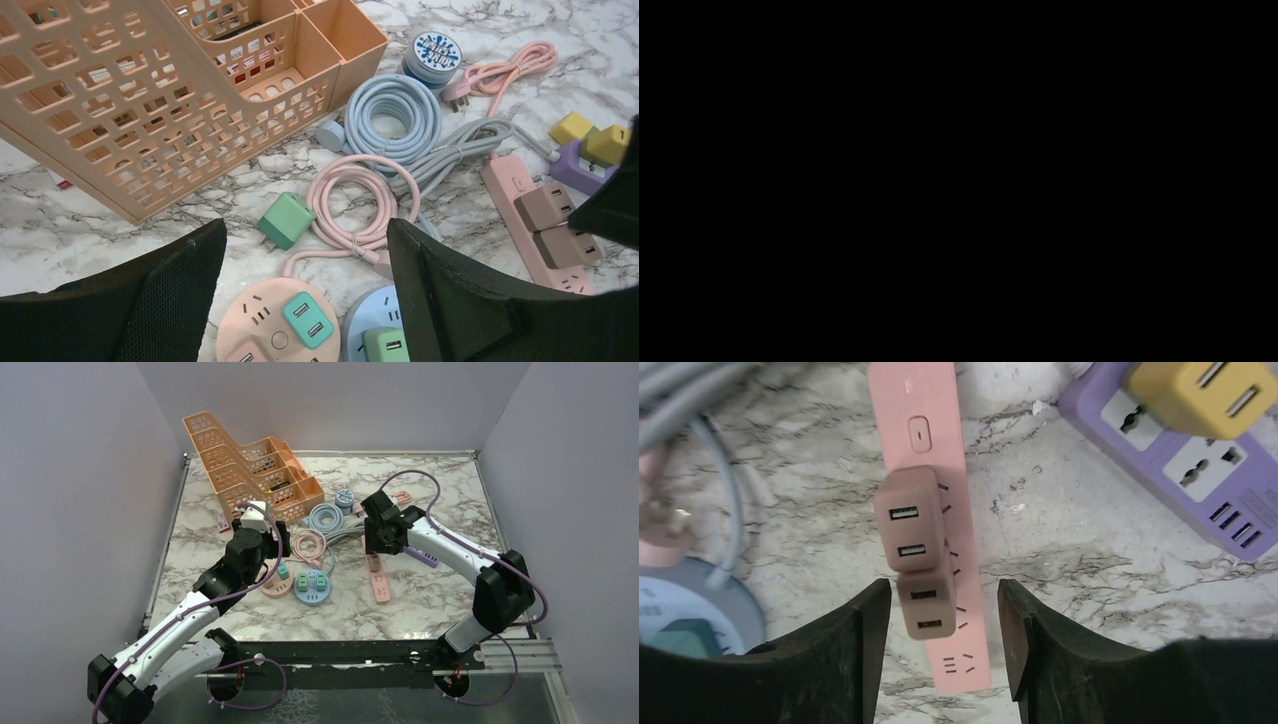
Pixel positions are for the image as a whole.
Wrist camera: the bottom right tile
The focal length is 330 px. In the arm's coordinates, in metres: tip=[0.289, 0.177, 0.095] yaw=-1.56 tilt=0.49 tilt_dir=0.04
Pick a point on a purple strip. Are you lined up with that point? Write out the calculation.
Purple strip: at (1179, 443)
Where the gripper would land: (946, 575)
Error right in the image ≈ 0.124 m
Error up in the image ≈ 0.059 m
Image right, in the arm's axes = (cos(yaw), sin(yaw)) = (cos(-1.56), sin(-1.56)) = (0.011, -1.000)
Image up, in the arm's axes = (-sin(yaw), cos(yaw)) = (1.000, 0.011)
Move = error right · image right + error up · image up = 0.124 · (0.011, -1.000) + 0.059 · (1.000, 0.011) = (0.060, -0.123) m
New position = tip + move = (0.289, 0.177) + (0.060, -0.123) = (0.349, 0.054) m
Distance to move = √(0.060² + (-0.123)²) = 0.137 m
Lined up (within 0.02 m)? 0.137 ≥ 0.02, so no
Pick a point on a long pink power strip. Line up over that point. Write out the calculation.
Long pink power strip: at (919, 408)
Where the gripper would land: (946, 575)
Error right in the image ≈ -0.014 m
Error up in the image ≈ 0.075 m
Image right, in the arm's axes = (cos(yaw), sin(yaw)) = (cos(-1.56), sin(-1.56)) = (0.011, -1.000)
Image up, in the arm's axes = (-sin(yaw), cos(yaw)) = (1.000, 0.011)
Move = error right · image right + error up · image up = -0.014 · (0.011, -1.000) + 0.075 · (1.000, 0.011) = (0.075, 0.015) m
New position = tip + move = (0.289, 0.177) + (0.075, 0.015) = (0.364, 0.192) m
Distance to move = √(0.075² + 0.015²) = 0.076 m
Lined up before moving (within 0.02 m)? 0.076 ≥ 0.02, so no
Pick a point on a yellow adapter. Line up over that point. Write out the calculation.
Yellow adapter: at (1201, 392)
Where the gripper would land: (946, 575)
Error right in the image ≈ 0.097 m
Error up in the image ≈ 0.081 m
Image right, in the arm's axes = (cos(yaw), sin(yaw)) = (cos(-1.56), sin(-1.56)) = (0.011, -1.000)
Image up, in the arm's axes = (-sin(yaw), cos(yaw)) = (1.000, 0.011)
Move = error right · image right + error up · image up = 0.097 · (0.011, -1.000) + 0.081 · (1.000, 0.011) = (0.082, -0.096) m
New position = tip + move = (0.289, 0.177) + (0.082, -0.096) = (0.371, 0.081) m
Distance to move = √(0.082² + (-0.096)²) = 0.126 m
Lined up before moving (within 0.02 m)? 0.126 ≥ 0.02, so no
